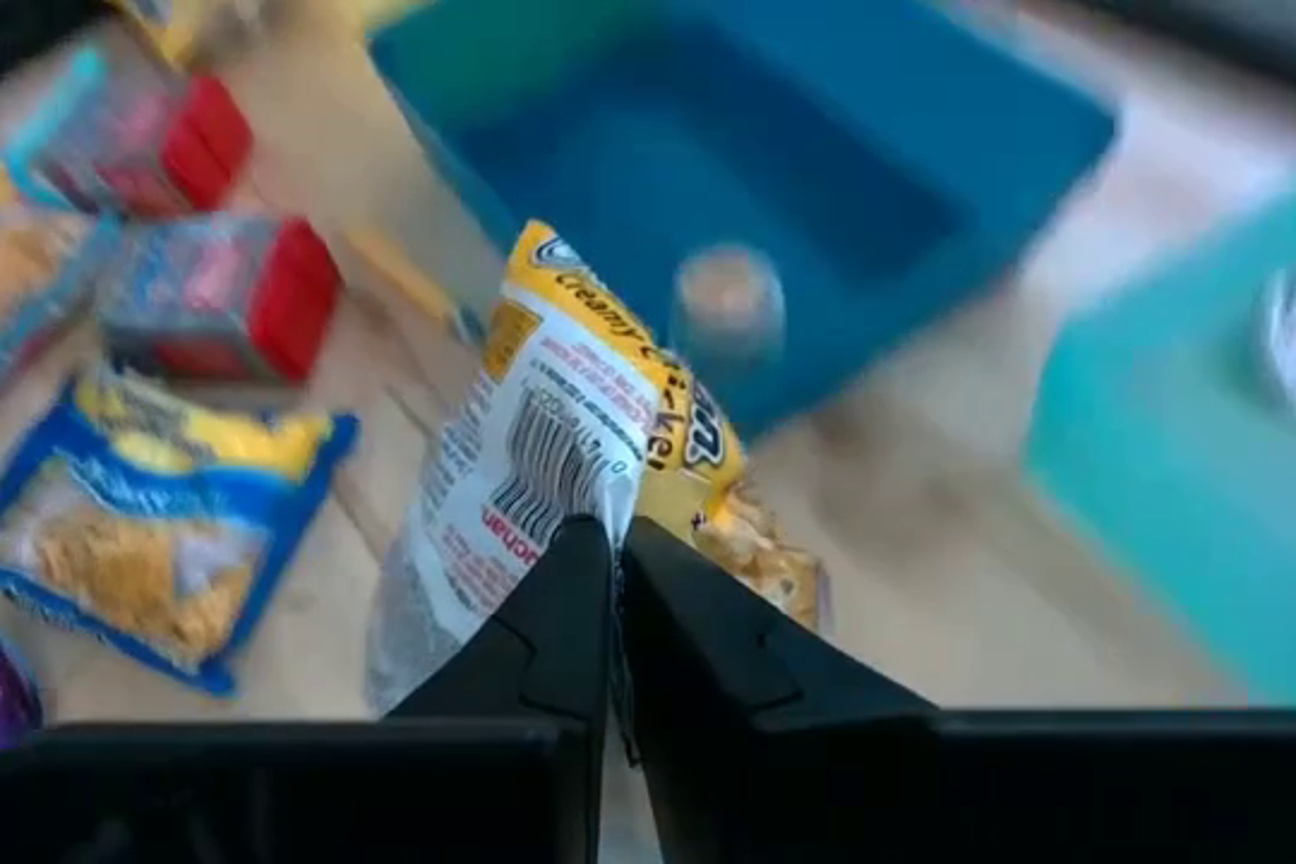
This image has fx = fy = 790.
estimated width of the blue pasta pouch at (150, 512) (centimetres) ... 9
